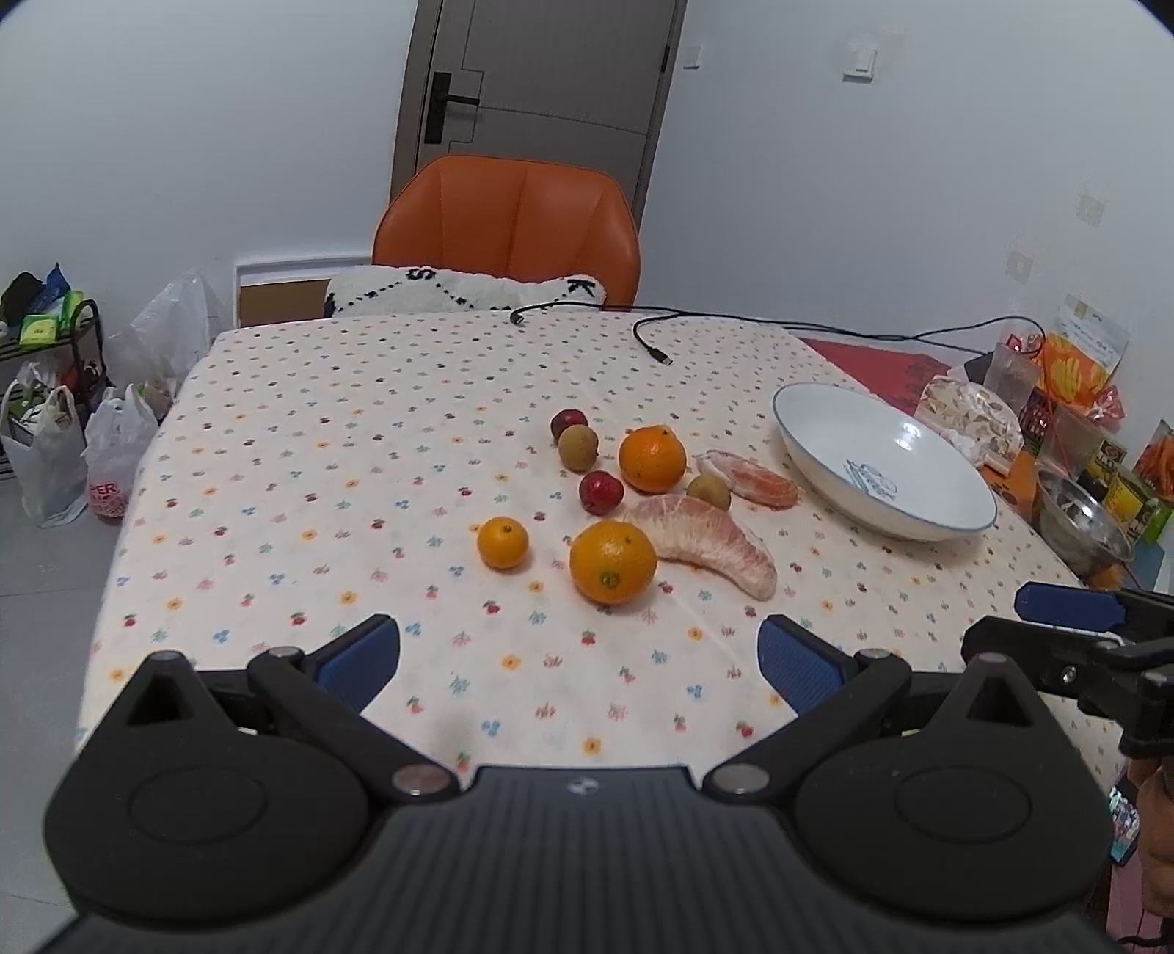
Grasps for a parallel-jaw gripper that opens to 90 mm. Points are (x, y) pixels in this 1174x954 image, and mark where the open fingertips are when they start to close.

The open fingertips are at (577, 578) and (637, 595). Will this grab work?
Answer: No

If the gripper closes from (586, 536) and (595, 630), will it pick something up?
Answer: Yes

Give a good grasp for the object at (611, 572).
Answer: [[551, 575], [661, 597]]

